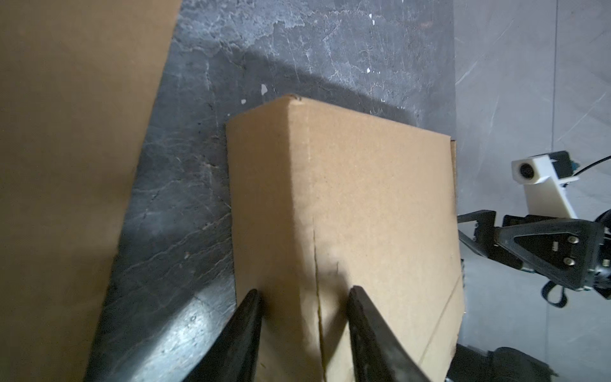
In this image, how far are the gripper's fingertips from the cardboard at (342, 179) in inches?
2.1
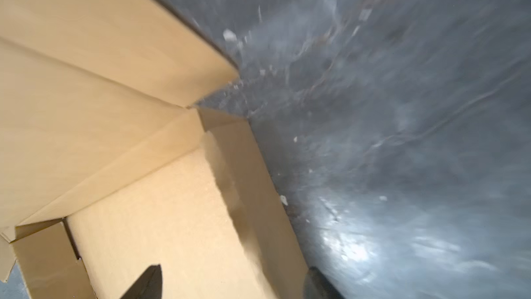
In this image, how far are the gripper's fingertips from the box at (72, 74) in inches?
3.5
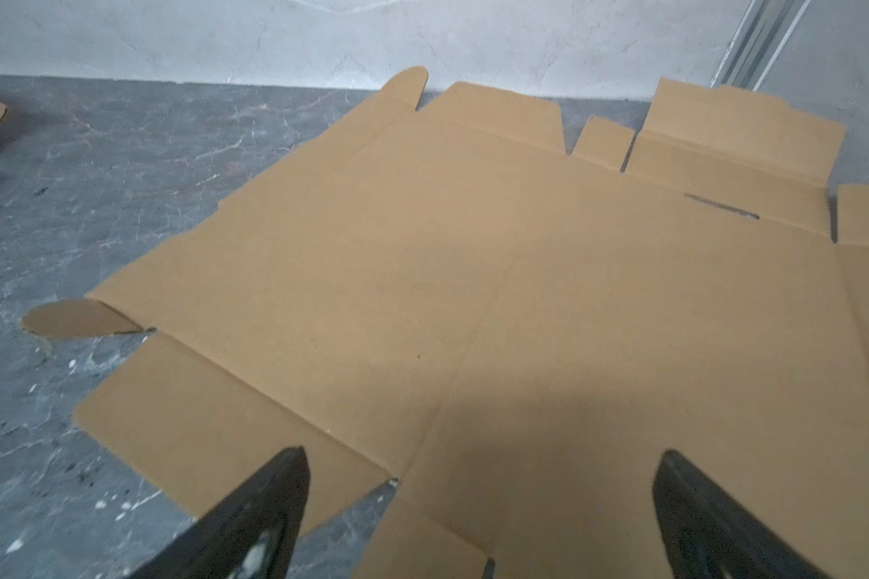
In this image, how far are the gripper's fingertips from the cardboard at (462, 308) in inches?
4.9
